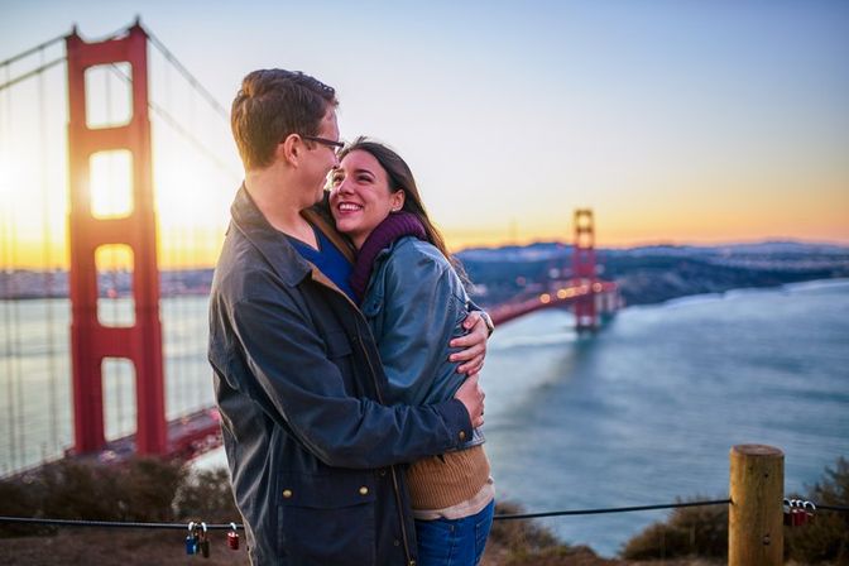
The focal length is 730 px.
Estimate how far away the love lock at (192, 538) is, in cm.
177.1
